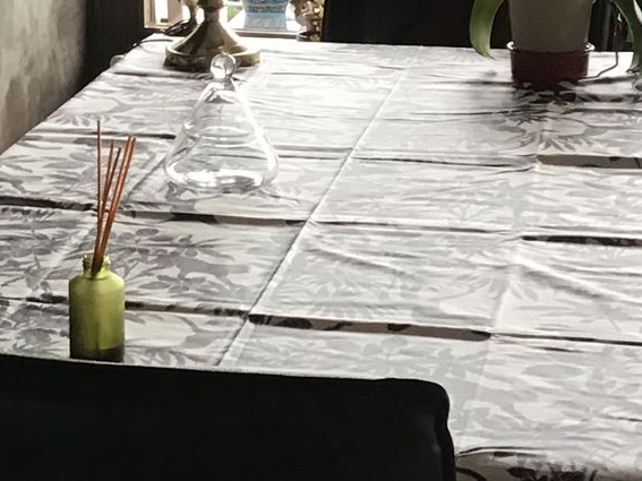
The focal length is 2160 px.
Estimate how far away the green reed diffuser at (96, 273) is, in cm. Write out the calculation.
Edge pixels: (100, 127), (86, 359)
True size ≈ 21.6 cm
Apparent size = √((100 - 86)² + (359 - 127)²) = 232 px
Depth = focal length × true size / apparent size = 2160 × 21.6 / 232 = 201.1 cm
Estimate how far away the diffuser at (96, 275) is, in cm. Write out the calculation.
Edge pixels: (100, 128), (86, 358)
True size ≈ 21.4 cm
Apparent size = √((100 - 86)² + (358 - 128)²) = 230 px
Depth = focal length × true size / apparent size = 2160 × 21.4 / 230 = 201.0 cm
